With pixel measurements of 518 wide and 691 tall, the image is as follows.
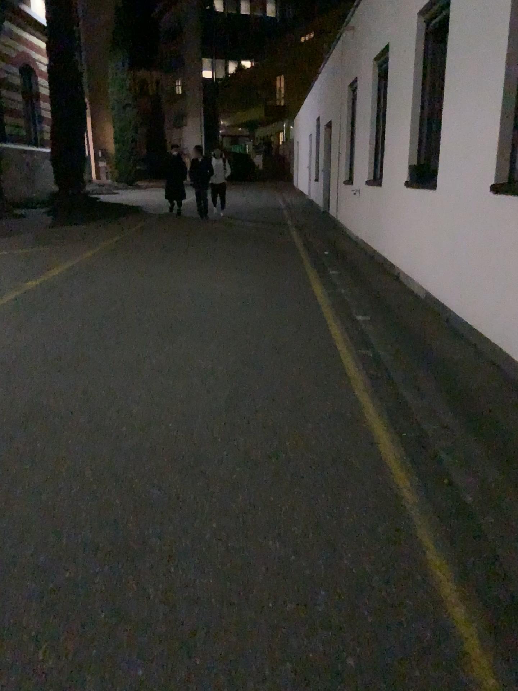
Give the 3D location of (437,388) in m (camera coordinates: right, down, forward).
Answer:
(1.12, 0.32, 3.61)

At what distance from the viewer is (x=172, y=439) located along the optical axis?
3016 mm

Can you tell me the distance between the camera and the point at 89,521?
2318 mm

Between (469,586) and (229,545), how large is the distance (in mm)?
873

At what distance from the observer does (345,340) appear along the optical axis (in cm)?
461

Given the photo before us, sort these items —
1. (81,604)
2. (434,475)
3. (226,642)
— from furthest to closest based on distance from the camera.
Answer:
(434,475)
(81,604)
(226,642)

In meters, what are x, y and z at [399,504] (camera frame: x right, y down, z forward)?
(0.61, 0.72, 2.46)

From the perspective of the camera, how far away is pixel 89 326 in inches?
194

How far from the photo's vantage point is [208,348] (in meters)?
4.43

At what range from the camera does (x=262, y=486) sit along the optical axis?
8.55ft

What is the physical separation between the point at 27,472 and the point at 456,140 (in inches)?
146

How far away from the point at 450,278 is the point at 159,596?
3641mm

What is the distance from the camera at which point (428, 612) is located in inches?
74.1

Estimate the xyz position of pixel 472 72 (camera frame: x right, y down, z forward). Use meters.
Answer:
(1.50, -1.86, 4.03)

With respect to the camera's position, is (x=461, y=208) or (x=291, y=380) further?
(x=461, y=208)

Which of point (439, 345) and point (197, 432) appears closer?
point (197, 432)

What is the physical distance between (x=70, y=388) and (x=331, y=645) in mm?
2449

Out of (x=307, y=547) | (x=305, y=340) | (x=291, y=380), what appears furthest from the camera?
(x=305, y=340)

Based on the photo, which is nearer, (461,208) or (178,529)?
(178,529)

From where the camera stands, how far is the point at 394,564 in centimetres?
211

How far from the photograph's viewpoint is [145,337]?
15.3ft

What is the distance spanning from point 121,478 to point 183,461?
0.31 metres

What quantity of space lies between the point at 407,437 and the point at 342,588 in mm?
1239
